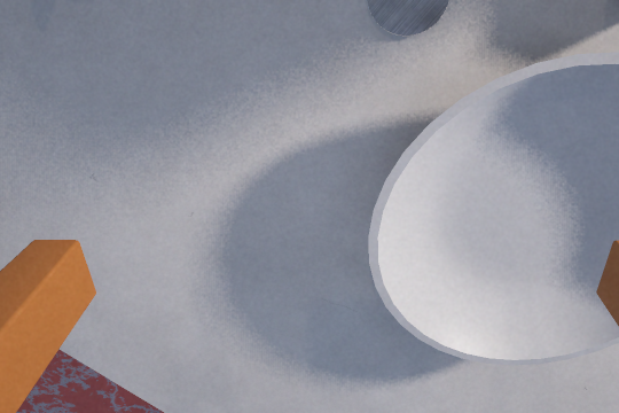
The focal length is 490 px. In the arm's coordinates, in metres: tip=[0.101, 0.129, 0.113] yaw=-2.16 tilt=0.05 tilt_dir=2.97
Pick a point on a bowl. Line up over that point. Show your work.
Bowl: pixel (546, 204)
Going straight down, the gripper lands at: (343, 134)
Error right in the picture ≈ 0.069 m
Error up in the picture ≈ -0.025 m
Picture right, in the arm's axes = (cos(yaw), sin(yaw)) = (cos(-2.16), sin(-2.16)) = (-0.556, -0.831)
Picture up, in the arm's axes = (-sin(yaw), cos(yaw)) = (0.831, -0.556)
Move = error right · picture right + error up · picture up = 0.069 · (-0.556, -0.831) + (-0.025) · (0.831, -0.556) = (-0.059, -0.043) m
Goal = tip + move = (0.101, 0.129) + (-0.059, -0.043) = (0.042, 0.086) m
Distance to move = √((-0.059)² + (-0.043)²) = 0.073 m
Lined up already (within 0.02 m)? 0.073 ≥ 0.02, so no
